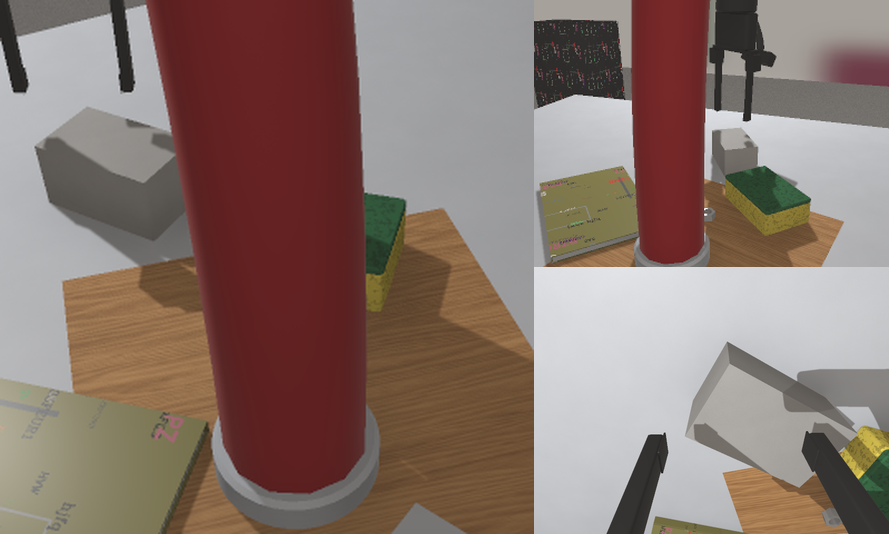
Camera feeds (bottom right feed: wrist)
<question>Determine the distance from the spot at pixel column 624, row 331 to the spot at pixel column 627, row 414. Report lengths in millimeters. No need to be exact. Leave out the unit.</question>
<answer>75</answer>
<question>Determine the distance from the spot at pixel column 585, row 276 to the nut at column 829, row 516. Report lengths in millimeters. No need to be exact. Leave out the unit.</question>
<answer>324</answer>
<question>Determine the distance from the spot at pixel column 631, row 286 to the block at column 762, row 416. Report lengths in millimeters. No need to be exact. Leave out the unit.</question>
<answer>125</answer>
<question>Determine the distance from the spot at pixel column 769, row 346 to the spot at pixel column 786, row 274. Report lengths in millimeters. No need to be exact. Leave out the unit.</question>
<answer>48</answer>
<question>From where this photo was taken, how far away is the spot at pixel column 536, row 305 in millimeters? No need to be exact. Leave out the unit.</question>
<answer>160</answer>
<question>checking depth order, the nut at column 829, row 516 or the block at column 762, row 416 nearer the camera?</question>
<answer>block</answer>
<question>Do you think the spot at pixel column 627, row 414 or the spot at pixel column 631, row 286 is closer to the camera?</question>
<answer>spot at pixel column 631, row 286</answer>
